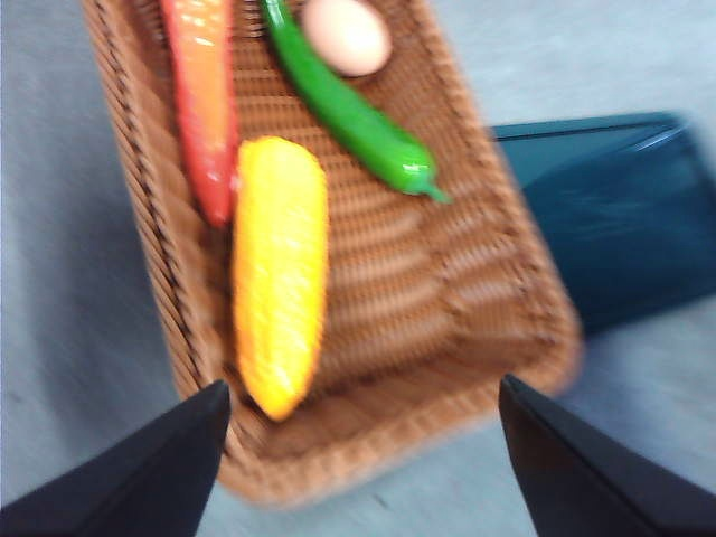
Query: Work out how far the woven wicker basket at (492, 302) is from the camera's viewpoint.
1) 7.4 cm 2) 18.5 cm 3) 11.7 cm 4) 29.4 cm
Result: 4) 29.4 cm
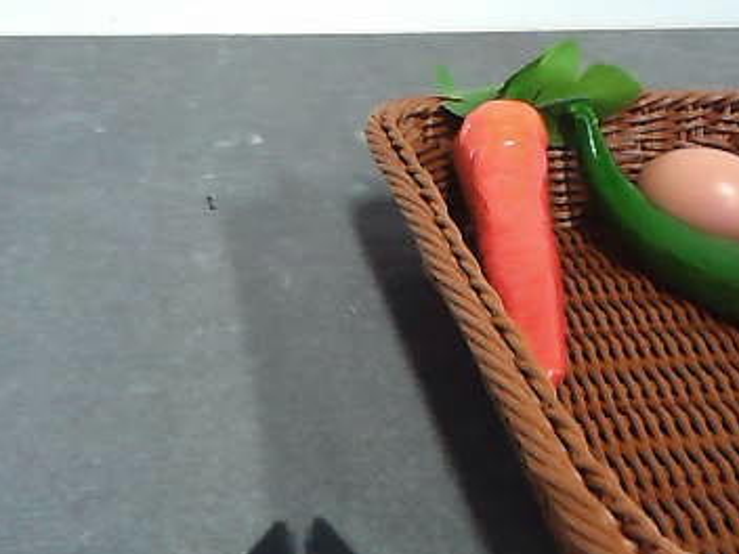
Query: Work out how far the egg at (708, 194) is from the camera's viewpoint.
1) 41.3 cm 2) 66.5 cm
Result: 1) 41.3 cm
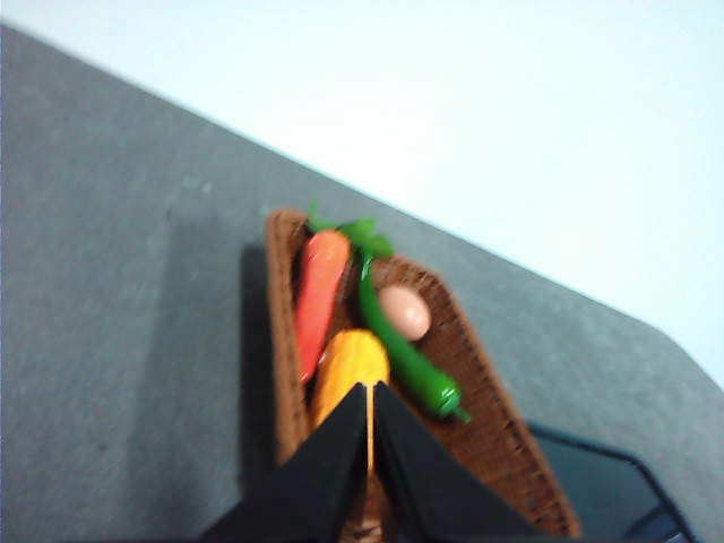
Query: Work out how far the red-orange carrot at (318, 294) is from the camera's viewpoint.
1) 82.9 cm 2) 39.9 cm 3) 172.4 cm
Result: 2) 39.9 cm
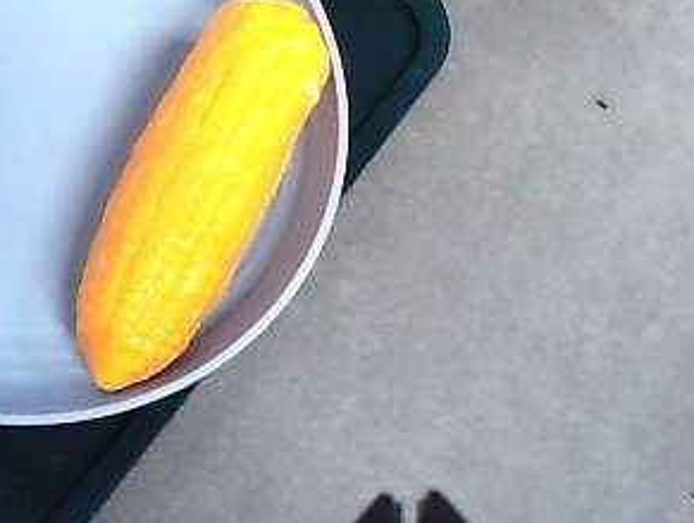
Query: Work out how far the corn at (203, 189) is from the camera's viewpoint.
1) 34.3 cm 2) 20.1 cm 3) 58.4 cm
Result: 1) 34.3 cm
